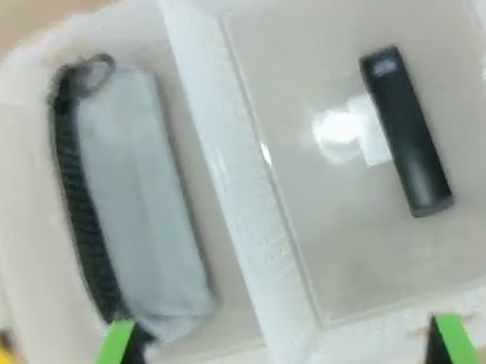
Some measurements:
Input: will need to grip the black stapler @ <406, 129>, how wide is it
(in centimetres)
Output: That'd be about 2.9 cm.
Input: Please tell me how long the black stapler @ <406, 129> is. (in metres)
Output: Best guess, 0.112 m.
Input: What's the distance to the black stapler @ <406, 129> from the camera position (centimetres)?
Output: Around 33.9 cm.
